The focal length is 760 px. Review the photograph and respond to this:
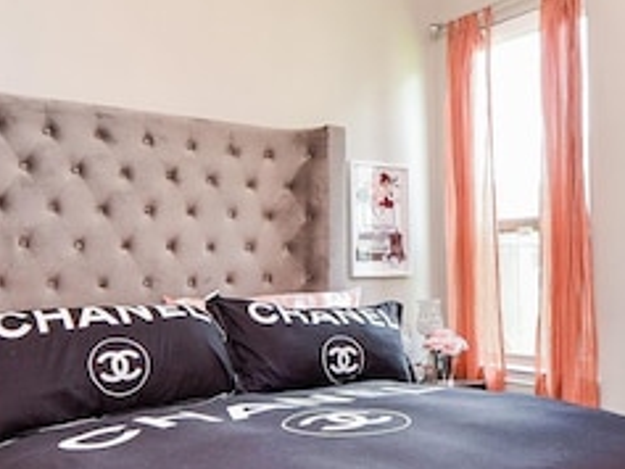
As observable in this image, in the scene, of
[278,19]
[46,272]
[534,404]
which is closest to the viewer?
[534,404]

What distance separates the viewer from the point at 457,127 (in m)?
4.00

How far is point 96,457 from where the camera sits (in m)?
1.78

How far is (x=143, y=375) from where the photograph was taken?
2394 mm

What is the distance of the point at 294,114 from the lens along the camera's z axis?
3795 mm

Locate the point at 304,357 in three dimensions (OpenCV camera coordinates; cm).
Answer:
(-1, 43, 267)

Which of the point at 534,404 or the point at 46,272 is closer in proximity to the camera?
the point at 534,404

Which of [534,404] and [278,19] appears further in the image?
[278,19]

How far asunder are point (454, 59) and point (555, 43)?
2.28 feet

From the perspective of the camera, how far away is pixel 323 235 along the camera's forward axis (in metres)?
3.59

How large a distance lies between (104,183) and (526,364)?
220 cm

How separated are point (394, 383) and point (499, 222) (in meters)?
1.40

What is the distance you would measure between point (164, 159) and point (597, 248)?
76.8 inches

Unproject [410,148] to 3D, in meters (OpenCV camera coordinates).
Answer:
(0.56, -0.47, 4.16)

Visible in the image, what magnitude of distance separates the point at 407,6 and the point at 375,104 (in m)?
0.63

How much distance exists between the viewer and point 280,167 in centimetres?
363

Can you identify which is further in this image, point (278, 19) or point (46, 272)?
point (278, 19)

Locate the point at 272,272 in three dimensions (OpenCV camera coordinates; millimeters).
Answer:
(-165, 183, 3580)

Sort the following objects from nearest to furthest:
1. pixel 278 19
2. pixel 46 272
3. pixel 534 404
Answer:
pixel 534 404 → pixel 46 272 → pixel 278 19

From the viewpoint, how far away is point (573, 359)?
333 centimetres

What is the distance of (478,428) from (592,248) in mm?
1734

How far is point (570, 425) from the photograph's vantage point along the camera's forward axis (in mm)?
1869

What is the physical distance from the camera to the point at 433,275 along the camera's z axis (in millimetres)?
4176
